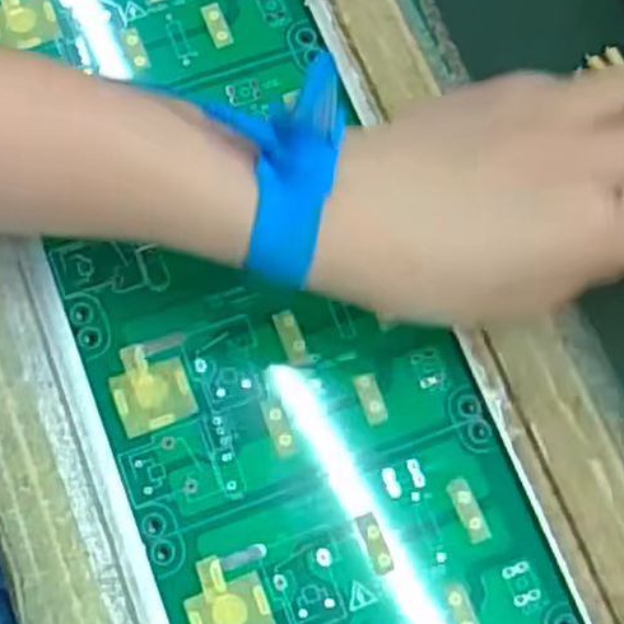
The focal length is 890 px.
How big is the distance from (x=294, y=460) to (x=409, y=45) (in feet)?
0.582

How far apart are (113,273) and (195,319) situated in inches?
1.46

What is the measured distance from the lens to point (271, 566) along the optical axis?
1.064 ft

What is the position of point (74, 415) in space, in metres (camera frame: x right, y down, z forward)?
(-0.088, 0.038, 0.324)

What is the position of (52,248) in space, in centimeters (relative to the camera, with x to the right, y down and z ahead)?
(-10.3, -2.5, 34.6)

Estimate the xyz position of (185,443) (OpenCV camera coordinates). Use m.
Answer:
(-0.048, 0.049, 0.332)

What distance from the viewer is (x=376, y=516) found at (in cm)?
33.4

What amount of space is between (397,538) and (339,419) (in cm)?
4.8

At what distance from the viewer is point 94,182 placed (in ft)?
0.891

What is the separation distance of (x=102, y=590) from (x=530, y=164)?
0.200 m

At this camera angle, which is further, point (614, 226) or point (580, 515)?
point (580, 515)

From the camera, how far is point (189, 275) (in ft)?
1.139

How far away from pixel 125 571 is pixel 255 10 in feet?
0.769

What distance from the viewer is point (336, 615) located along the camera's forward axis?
324 mm

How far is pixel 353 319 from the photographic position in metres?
0.351

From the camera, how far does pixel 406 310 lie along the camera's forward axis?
29.4cm

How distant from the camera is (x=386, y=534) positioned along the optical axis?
0.333 meters

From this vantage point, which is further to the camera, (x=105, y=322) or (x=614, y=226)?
(x=105, y=322)

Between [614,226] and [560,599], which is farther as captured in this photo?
[560,599]

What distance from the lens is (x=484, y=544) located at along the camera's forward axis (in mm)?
335

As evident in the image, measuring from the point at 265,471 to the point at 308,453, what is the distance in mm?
18
